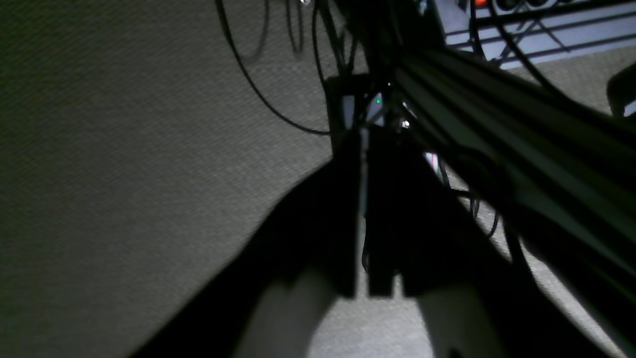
<question>For the point at [19, 266] and the point at [188, 134], which is farther from the camera?</question>
<answer>The point at [19, 266].</answer>
<question>For the point at [136, 313] and the point at [293, 139], which is farther from the camera?</question>
<answer>The point at [136, 313].</answer>
<question>Range to the point at [188, 8] (cm)?</question>
<answer>Approximately 61.3 centimetres.</answer>
<question>is the point at [247, 44] further away than 150 centimetres from cam</question>
<answer>No.</answer>
<question>Need depth of the point at [329, 44] from the camera. Measure in cm.</question>
<answer>Approximately 62.5 centimetres.</answer>
<question>How much distance lies between the point at [247, 44] and the point at [293, 139], point to point (cm)?</question>
<answer>Approximately 16.3 centimetres.</answer>
